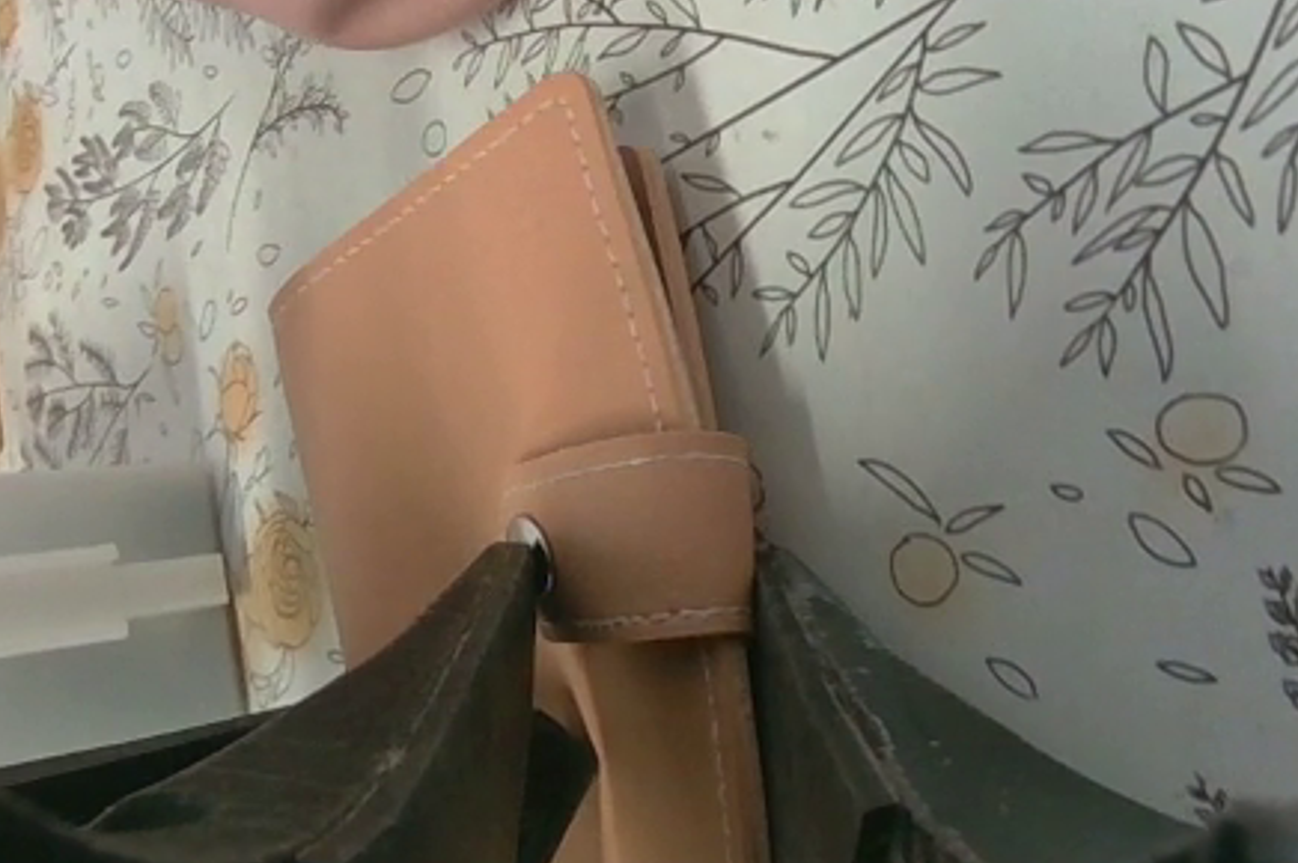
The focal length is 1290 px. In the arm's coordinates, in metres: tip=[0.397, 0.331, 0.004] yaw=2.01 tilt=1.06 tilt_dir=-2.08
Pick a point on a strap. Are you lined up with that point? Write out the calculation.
Strap: pixel (632, 498)
Spot straight below the gripper: (642, 580)
Error right in the picture ≈ 0.006 m
Error up in the picture ≈ 0.011 m
Picture right, in the arm's axes = (cos(yaw), sin(yaw)) = (cos(2.01), sin(2.01)) = (-0.425, 0.905)
Picture up, in the arm's axes = (-sin(yaw), cos(yaw)) = (-0.905, -0.425)
Move = error right × picture right + error up × picture up = 0.006 × (-0.425, 0.905) + 0.011 × (-0.905, -0.425) = (-0.013, 0.001) m
New position = tip + move = (0.397, 0.331) + (-0.013, 0.001) = (0.384, 0.332) m
Distance to move = √((-0.013)² + 0.001²) = 0.013 m
Lined up (within 0.02 m)? 0.013 < 0.02, so yes
